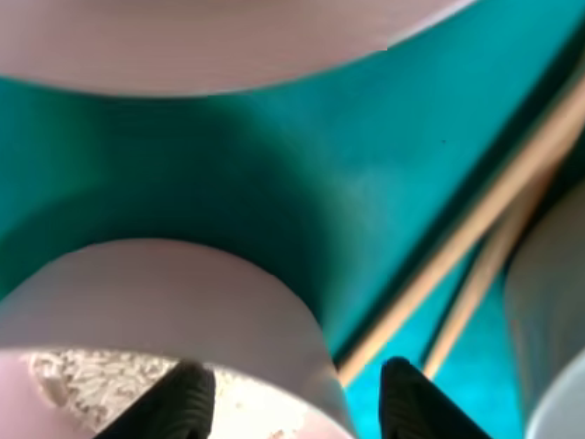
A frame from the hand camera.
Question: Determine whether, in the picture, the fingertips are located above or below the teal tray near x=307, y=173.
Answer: below

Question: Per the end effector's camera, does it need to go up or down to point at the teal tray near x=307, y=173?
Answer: up

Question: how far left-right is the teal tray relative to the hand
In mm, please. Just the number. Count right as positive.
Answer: 3

